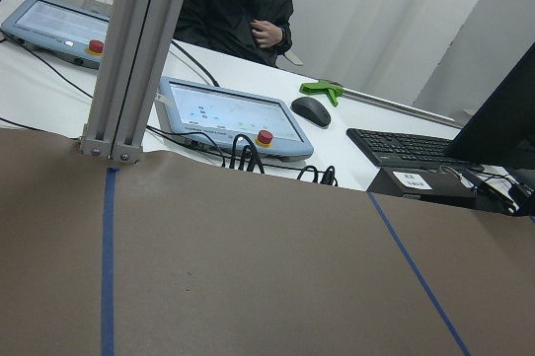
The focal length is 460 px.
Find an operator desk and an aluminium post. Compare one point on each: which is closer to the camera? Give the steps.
Operator desk: pixel (16, 88), depth ~ 77.3 cm
Aluminium post: pixel (139, 48), depth ~ 47.2 cm
Compare the depths: 47.2 < 77.3
Answer: aluminium post
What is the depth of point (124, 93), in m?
0.498
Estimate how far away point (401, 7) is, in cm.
241.1
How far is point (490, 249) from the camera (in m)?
0.750
